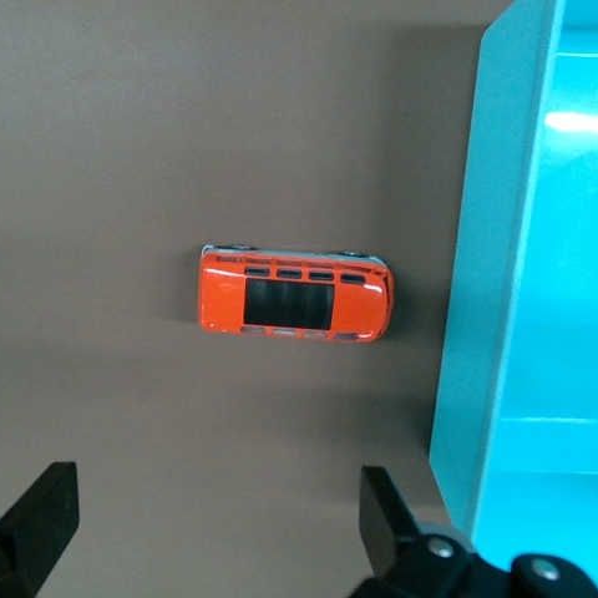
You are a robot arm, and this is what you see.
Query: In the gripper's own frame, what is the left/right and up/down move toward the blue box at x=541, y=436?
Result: Right: 8.8 inches; down: 2.4 inches
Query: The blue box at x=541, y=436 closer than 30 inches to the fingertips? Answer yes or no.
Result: Yes
